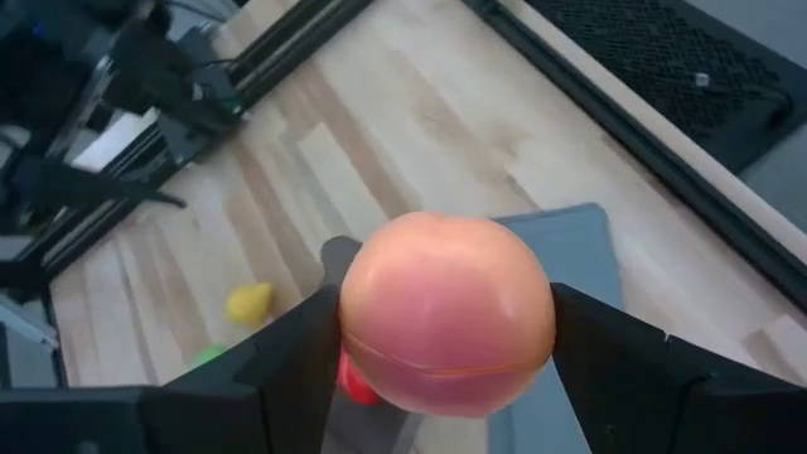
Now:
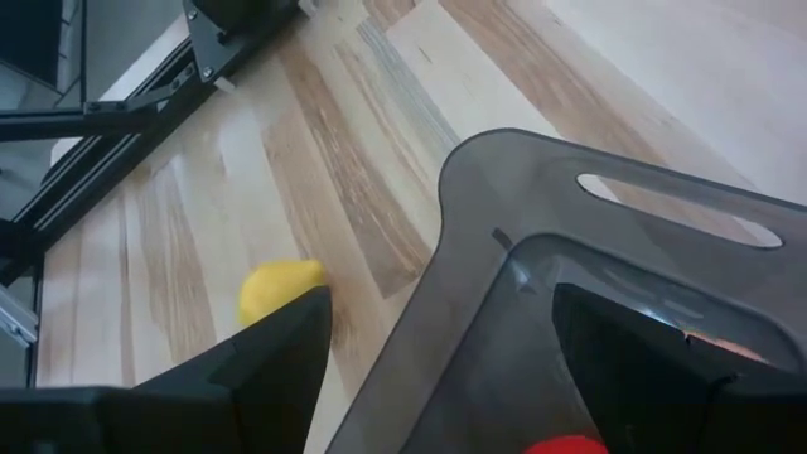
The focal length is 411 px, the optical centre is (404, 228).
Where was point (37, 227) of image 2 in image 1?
[46, 264]
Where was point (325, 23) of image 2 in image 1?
[259, 129]
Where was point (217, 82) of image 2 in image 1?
[187, 165]
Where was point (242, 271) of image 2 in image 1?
[220, 289]
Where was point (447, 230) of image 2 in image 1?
[327, 270]
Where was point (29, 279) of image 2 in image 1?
[38, 304]
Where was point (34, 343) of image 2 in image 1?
[58, 348]
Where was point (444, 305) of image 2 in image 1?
hidden
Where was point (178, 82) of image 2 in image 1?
[157, 163]
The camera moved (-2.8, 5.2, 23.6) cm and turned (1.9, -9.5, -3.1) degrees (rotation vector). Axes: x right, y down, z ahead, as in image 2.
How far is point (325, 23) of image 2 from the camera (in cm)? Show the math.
In image 1: (259, 129)
Lens distortion: small
With the camera's turn undone = (259, 129) rotated by (-1.9, 9.5, 3.1) degrees = (338, 142)
Disparity in y = 142 - 23 = 119 px
Pixels from centre = 142 - 228 = -86 px
Depth = (focal length × move down - pixels from centre × move ahead) / disparity = (411 × 5.2 - (-86) × 23.6) / 119 = (2137.2 - (-2029.6)) / 119 = 4166.8 / 119 = 35.0 cm
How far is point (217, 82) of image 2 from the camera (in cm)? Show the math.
In image 1: (187, 165)
Lens distortion: small
With the camera's turn undone = (187, 165) rotated by (-1.9, 9.5, 3.1) degrees = (272, 174)
Disparity in y = 174 - 82 = 92 px
Pixels from centre = 174 - 228 = -54 px
Depth = (focal length × move down - pixels from centre × move ahead) / disparity = (411 × 5.2 - (-54) × 23.6) / 92 = (2137.2 - (-1274.4)) / 92 = 3411.6 / 92 = 37.1 cm
